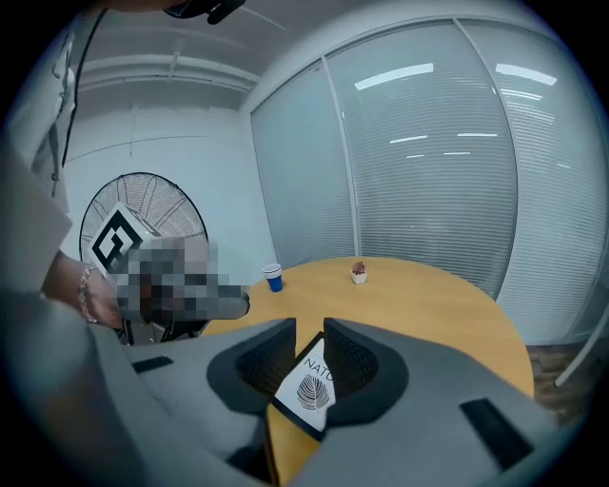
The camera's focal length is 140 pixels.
Compare the depth of the point at (341, 225) and the point at (312, 349). Which is farther?
A. the point at (341, 225)
B. the point at (312, 349)
A
At what distance from the camera does the point at (247, 156) appear?
A. 36.1 cm
B. 158.3 cm
C. 331.3 cm
D. 75.6 cm
B
Can you tell how far the point at (318, 199) is from the camera?
A. 119.0 cm
B. 209.6 cm
A
